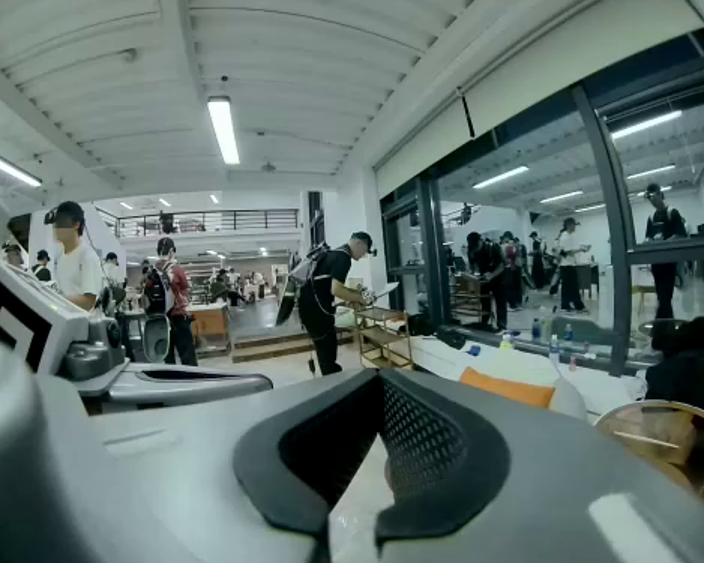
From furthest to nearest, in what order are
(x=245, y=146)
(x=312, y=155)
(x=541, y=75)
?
(x=312, y=155) → (x=245, y=146) → (x=541, y=75)

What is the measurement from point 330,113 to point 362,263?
2009 mm

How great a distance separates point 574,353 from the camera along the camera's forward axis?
1.050 metres

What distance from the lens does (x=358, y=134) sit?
2634 mm

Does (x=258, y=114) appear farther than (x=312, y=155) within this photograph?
No

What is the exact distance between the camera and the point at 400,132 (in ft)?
7.028

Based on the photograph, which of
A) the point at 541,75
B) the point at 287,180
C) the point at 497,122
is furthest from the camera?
the point at 287,180

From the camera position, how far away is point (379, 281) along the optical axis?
3116 mm

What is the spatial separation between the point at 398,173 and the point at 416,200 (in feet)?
1.471

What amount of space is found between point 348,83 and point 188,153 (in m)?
2.345

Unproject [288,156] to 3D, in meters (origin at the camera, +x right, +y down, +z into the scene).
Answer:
(-0.983, -1.839, 3.107)

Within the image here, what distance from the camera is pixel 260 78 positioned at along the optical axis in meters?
1.552

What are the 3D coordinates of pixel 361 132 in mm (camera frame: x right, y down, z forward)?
(74, -1918, 2599)

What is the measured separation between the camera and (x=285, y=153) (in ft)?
9.819

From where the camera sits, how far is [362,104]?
2.046 metres

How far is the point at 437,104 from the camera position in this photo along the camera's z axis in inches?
64.54

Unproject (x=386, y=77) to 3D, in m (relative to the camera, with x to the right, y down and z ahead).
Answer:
(0.266, -1.902, 1.640)

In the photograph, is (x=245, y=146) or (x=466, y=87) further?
(x=245, y=146)

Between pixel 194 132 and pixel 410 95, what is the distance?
8.116 feet

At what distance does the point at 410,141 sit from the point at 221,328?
145.66 inches

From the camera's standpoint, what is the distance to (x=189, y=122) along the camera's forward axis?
1.942 metres

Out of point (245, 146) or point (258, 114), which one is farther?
point (245, 146)

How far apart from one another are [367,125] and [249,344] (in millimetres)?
3616
